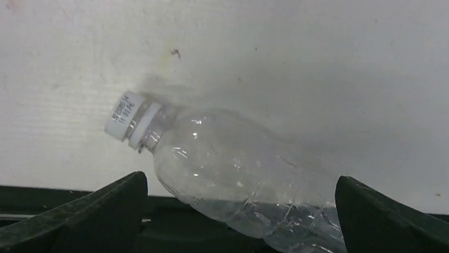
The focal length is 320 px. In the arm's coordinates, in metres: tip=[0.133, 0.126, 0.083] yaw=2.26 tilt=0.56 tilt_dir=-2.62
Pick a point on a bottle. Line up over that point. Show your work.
Bottle: at (221, 163)
Where the gripper would land: (230, 128)
Offset right in the picture ≈ -0.008 m
Offset up in the picture ≈ -0.025 m
Picture right, in the arm's axes = (cos(yaw), sin(yaw)) = (cos(2.26), sin(2.26)) = (-0.636, 0.772)
Picture up, in the arm's axes = (-sin(yaw), cos(yaw)) = (-0.772, -0.636)
Move = offset right × picture right + offset up × picture up = -0.008 × (-0.636, 0.772) + (-0.025) × (-0.772, -0.636) = (0.024, 0.010) m
Target = tip + move = (0.133, 0.126) + (0.024, 0.010) = (0.157, 0.136) m
Length of the move = √(0.024² + 0.010²) = 0.026 m
Lined up before the move (within 0.02 m)? 0.026 ≥ 0.02, so no
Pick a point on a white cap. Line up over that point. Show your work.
White cap: at (130, 101)
Where the gripper would land: (230, 128)
Offset right in the picture ≈ -0.059 m
Offset up in the picture ≈ 0.027 m
Picture right, in the arm's axes = (cos(yaw), sin(yaw)) = (cos(2.26), sin(2.26)) = (-0.636, 0.772)
Picture up, in the arm's axes = (-sin(yaw), cos(yaw)) = (-0.772, -0.636)
Move = offset right × picture right + offset up × picture up = -0.059 × (-0.636, 0.772) + 0.027 × (-0.772, -0.636) = (0.017, -0.063) m
Target = tip + move = (0.133, 0.126) + (0.017, -0.063) = (0.150, 0.063) m
Length of the move = √(0.017² + (-0.063)²) = 0.065 m
Lined up before the move (within 0.02 m)? 0.065 ≥ 0.02, so no
